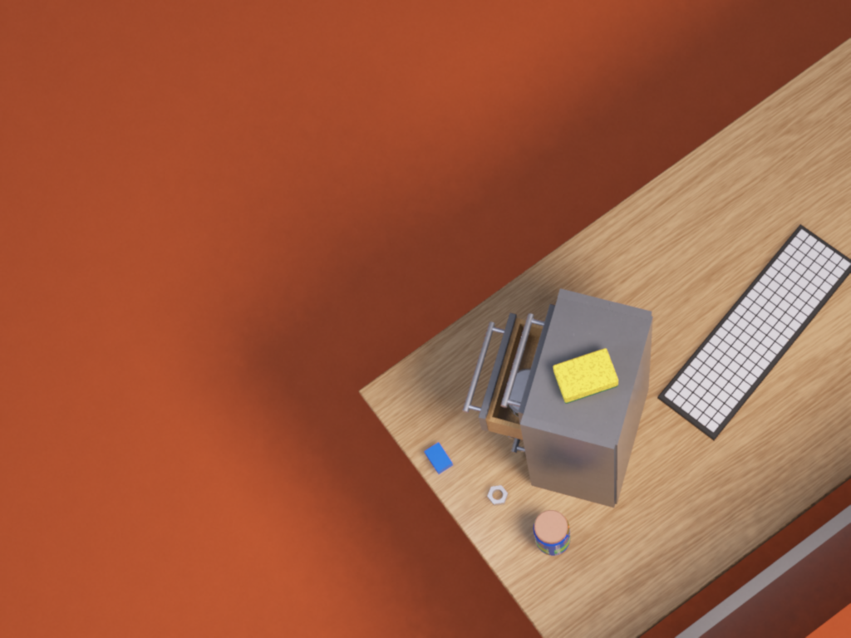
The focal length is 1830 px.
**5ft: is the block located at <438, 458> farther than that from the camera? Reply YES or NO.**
YES

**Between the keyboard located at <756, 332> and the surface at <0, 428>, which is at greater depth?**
surface at <0, 428>

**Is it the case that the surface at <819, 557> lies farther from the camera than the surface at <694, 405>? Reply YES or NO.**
NO

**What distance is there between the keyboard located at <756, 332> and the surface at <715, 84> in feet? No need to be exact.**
4

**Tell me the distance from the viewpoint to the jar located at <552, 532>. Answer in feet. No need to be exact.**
10

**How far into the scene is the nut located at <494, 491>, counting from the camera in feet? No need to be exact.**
11

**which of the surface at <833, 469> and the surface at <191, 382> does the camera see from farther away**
surface at <191, 382>

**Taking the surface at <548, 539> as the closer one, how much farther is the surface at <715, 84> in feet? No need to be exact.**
4

